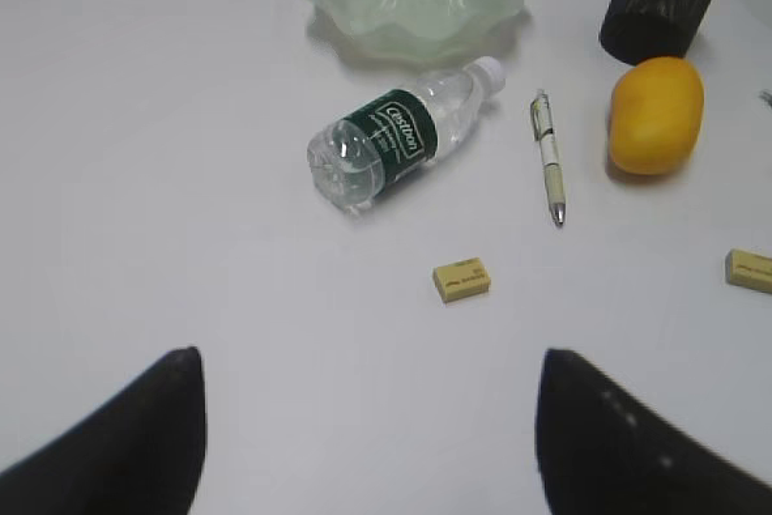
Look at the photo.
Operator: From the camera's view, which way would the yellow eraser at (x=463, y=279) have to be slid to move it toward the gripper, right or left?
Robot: left
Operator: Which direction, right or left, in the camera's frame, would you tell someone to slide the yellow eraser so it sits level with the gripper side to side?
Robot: left
